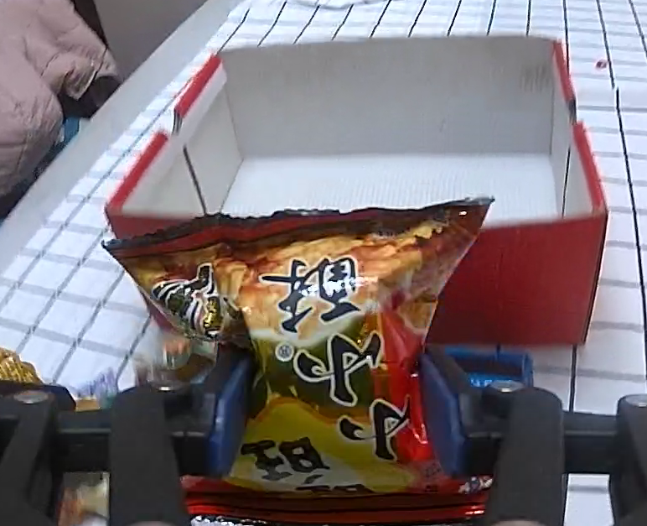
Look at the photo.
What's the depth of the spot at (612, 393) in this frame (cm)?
33.4
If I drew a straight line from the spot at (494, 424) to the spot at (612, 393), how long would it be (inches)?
10.9
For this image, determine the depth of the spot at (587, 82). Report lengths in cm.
58.2
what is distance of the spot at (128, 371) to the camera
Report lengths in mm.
406
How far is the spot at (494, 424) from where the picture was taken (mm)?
100
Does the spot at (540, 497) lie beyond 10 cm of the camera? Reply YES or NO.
NO.
